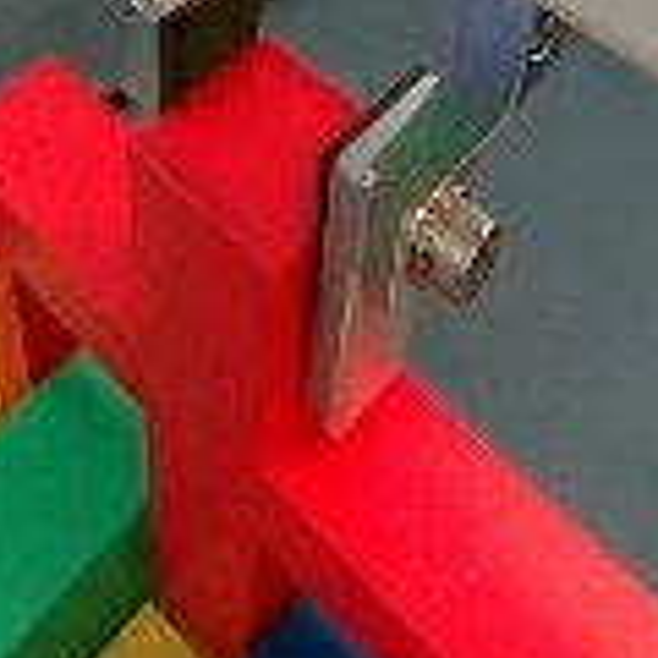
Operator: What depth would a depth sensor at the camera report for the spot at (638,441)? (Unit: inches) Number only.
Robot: 12.8
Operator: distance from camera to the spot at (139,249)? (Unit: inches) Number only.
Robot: 5.4
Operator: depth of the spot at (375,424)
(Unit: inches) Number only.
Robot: 5.8
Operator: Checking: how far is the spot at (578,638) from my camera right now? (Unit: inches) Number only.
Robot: 5.1
